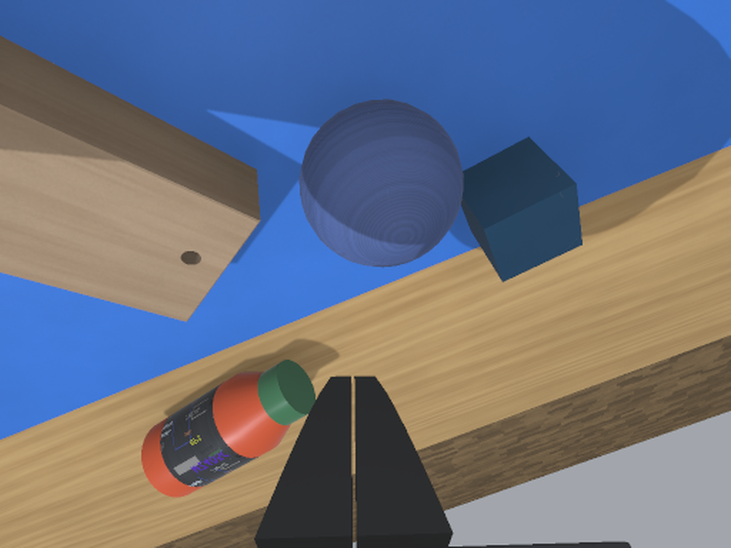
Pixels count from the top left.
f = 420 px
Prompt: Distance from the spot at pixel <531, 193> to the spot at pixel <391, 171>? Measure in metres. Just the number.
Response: 0.06

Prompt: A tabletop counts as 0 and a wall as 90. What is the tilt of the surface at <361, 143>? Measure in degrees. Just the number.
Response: 64

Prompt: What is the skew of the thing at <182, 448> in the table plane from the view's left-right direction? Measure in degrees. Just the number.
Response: 34

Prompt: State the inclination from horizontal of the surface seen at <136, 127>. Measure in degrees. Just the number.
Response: 90

